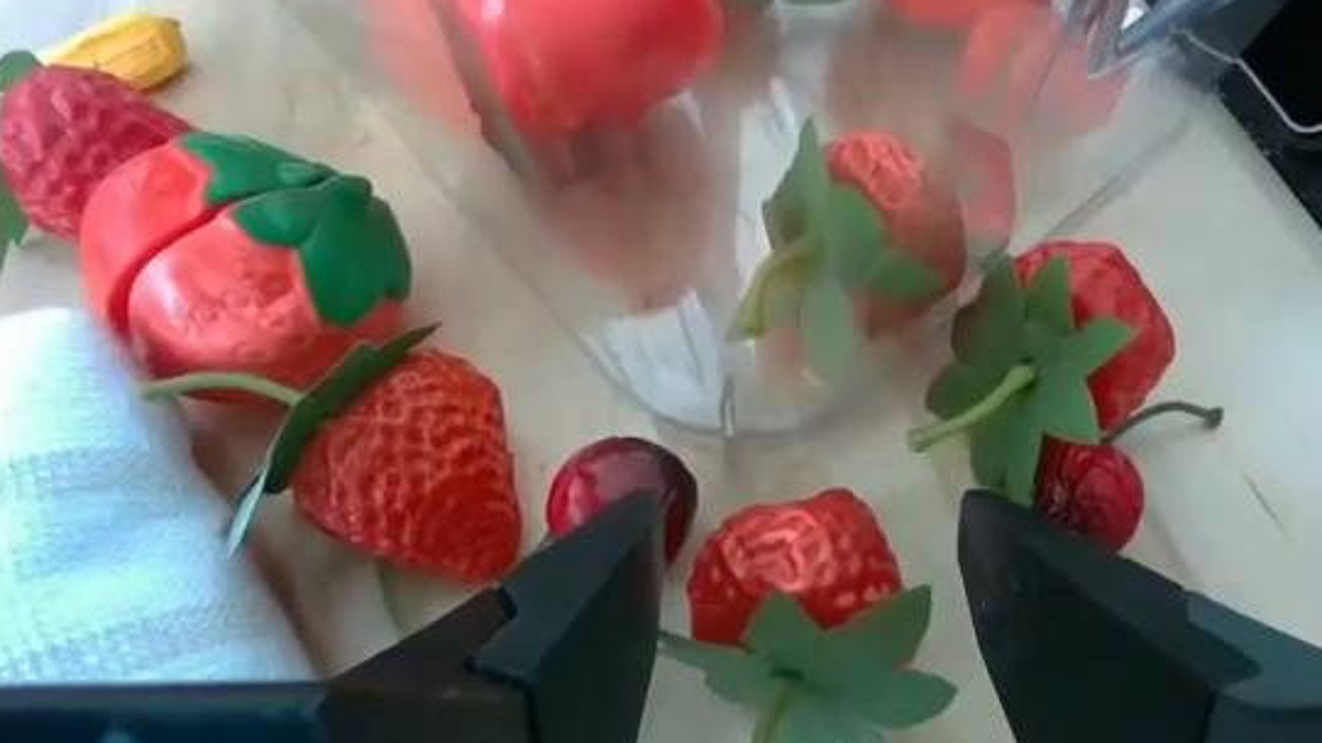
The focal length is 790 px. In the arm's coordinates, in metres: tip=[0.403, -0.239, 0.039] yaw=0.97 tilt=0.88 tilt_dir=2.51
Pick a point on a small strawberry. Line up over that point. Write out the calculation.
Small strawberry: at (792, 558)
Going straight down, the gripper lands at: (815, 522)
Offset right in the image ≈ -0.003 m
Offset up in the image ≈ -0.006 m
Image right, in the arm's axes = (cos(yaw), sin(yaw)) = (cos(0.97), sin(0.97)) = (0.565, 0.825)
Image up, in the arm's axes = (-sin(yaw), cos(yaw)) = (-0.825, 0.565)
Move = offset right × image right + offset up × image up = -0.003 × (0.565, 0.825) + (-0.006) × (-0.825, 0.565) = (0.003, -0.006) m
Goal = tip + move = (0.403, -0.239) + (0.003, -0.006) = (0.406, -0.245) m
Distance to move = √(0.003² + (-0.006)²) = 0.007 m
Lined up to begin with (within 0.02 m)? 0.007 < 0.02, so yes
